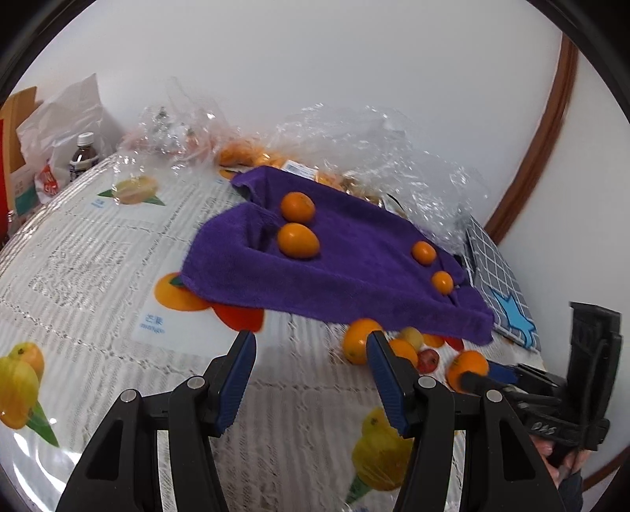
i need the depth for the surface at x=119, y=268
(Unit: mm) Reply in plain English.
The camera is 142 mm from the surface at x=119, y=268.
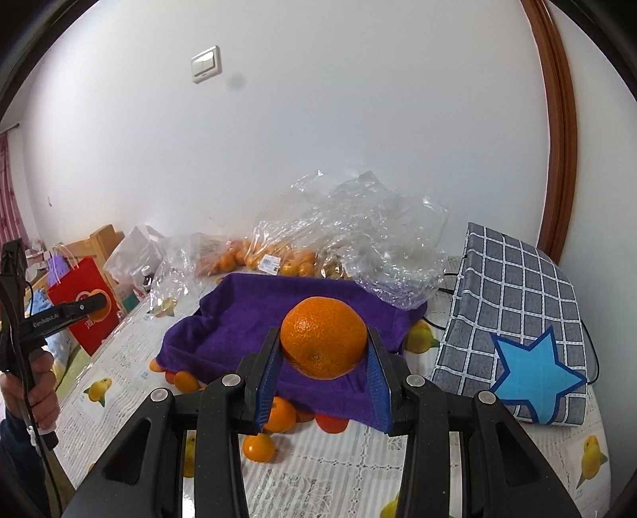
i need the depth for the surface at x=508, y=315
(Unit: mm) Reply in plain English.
The camera is 281 mm from the surface at x=508, y=315.
